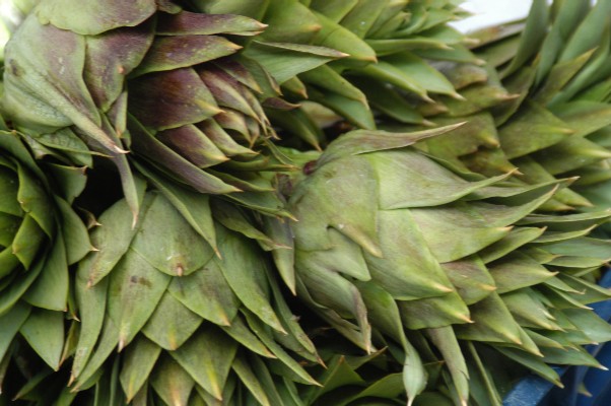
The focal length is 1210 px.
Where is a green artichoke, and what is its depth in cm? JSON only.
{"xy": [182, 312], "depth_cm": 46.8}
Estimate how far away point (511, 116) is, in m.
0.588
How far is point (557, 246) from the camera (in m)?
0.525
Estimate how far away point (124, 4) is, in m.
0.444
